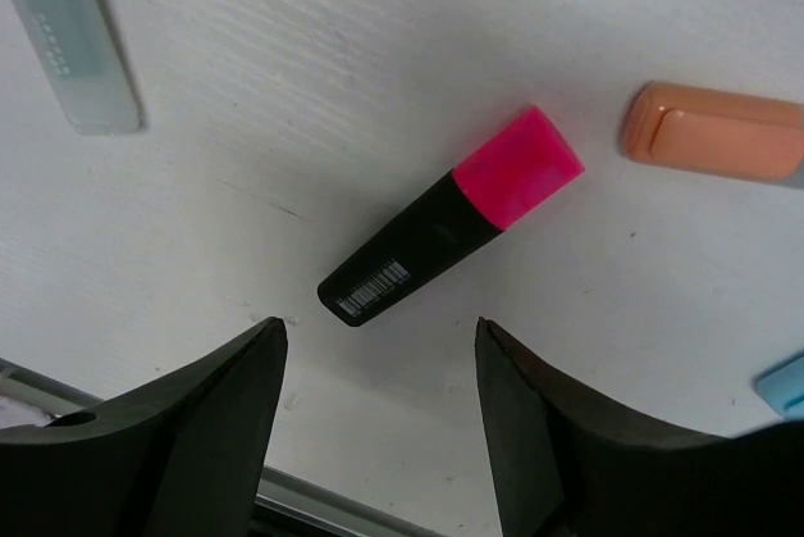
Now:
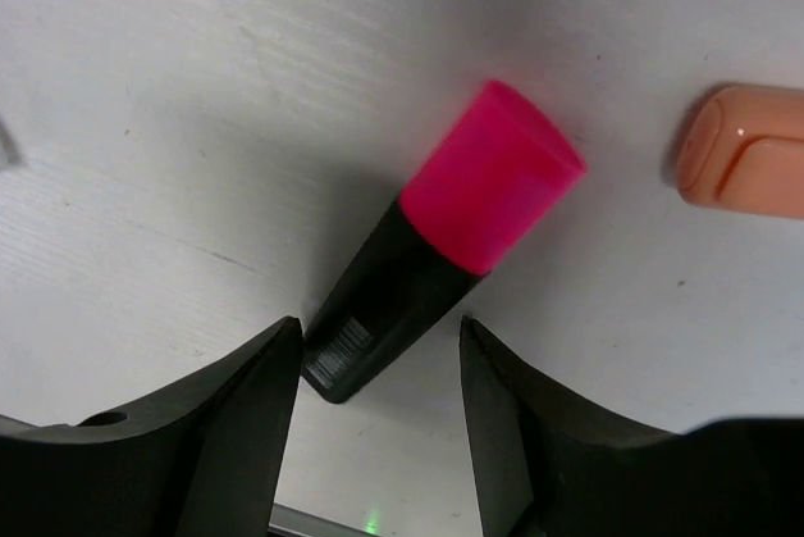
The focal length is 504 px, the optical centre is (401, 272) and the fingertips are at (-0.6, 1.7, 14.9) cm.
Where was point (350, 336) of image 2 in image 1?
[388, 275]
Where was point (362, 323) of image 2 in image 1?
[403, 266]
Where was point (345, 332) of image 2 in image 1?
[384, 273]
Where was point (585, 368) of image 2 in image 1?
[566, 315]
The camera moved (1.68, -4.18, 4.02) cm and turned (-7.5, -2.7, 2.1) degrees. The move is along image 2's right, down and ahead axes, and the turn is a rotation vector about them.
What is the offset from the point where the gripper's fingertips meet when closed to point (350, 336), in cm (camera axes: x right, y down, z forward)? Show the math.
In image 1: (388, 275)
Lens distortion: small
Corrected for the turn = (388, 275) rotated by (7.5, 2.7, -2.1) degrees = (411, 209)
Parallax in y = 209 - 336 = -127 px
Pixels from centre = 209 - 272 = -63 px
Depth = (focal length · move down - pixels from centre · move ahead) / parallax = (504 · (-4.18) - (-63) · 4.02) / (-127) = (-2106.72 - (-253.26)) / (-127) = -1853.46 / (-127) = 14.6 cm
Right of the camera = (x - centre x) · depth / focal length = (350 - 401) · 14.6 / 504 = -1.5 cm
Down from the camera = (y - centre y) · depth / focal length = (336 - 272) · 14.6 / 504 = 1.9 cm
From the fingertips = (right, down, depth) - fingertips = (-1.5, 1.9, 14.6) - (-0.6, 1.7, 14.9) = (-0.9, 0.2, -0.3) cm
Between the fingers? yes
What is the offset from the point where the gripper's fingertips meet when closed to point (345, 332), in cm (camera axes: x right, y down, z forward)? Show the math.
In image 1: (384, 273)
Lens distortion: small
Corrected for the turn = (384, 273) rotated by (7.5, 2.7, -2.1) degrees = (407, 207)
Parallax in y = 207 - 332 = -125 px
Pixels from centre = 207 - 272 = -65 px
Depth = (focal length · move down - pixels from centre · move ahead) / parallax = (504 · (-4.18) - (-65) · 4.02) / (-125) = (-2106.72 - (-261.3)) / (-125) = -1845.42 / (-125) = 14.8 cm
Right of the camera = (x - centre x) · depth / focal length = (345 - 401) · 14.8 / 504 = -1.6 cm
Down from the camera = (y - centre y) · depth / focal length = (332 - 272) · 14.8 / 504 = 1.8 cm
From the fingertips = (right, down, depth) - fingertips = (-1.6, 1.8, 14.8) - (-0.6, 1.7, 14.9) = (-1.0, 0.1, -0.1) cm
Between the fingers? yes
